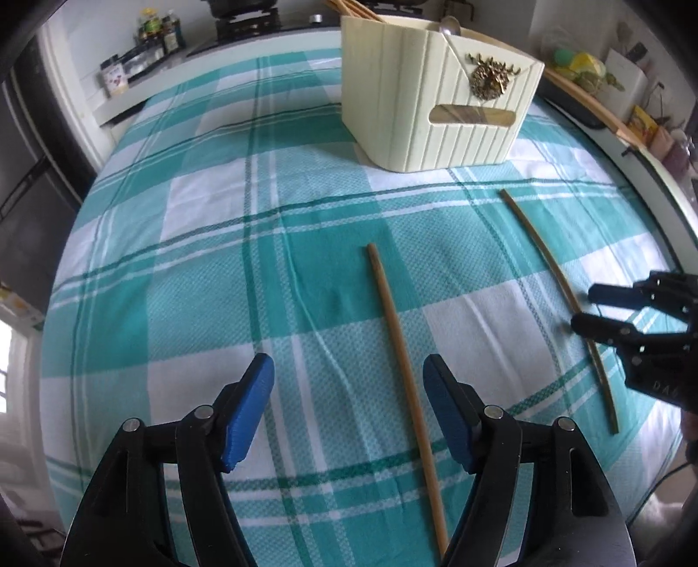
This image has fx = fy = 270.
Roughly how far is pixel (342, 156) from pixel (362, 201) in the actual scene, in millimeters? 61
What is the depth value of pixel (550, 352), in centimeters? 13.7
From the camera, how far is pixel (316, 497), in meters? 0.104
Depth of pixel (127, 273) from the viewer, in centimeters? 16.4
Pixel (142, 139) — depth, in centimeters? 27.5
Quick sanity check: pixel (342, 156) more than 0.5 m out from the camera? No.
